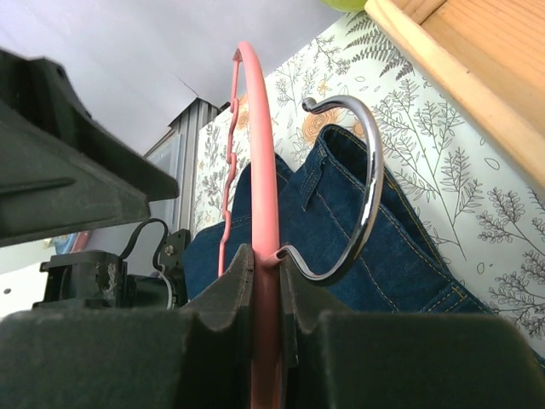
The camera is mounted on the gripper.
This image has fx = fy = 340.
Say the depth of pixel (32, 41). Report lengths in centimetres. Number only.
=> 43.8
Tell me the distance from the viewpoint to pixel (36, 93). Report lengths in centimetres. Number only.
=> 20.6
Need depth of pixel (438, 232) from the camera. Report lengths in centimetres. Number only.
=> 23.1
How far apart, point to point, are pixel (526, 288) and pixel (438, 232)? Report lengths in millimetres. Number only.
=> 60
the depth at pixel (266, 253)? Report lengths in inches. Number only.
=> 5.2
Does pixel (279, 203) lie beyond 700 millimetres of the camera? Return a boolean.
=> false
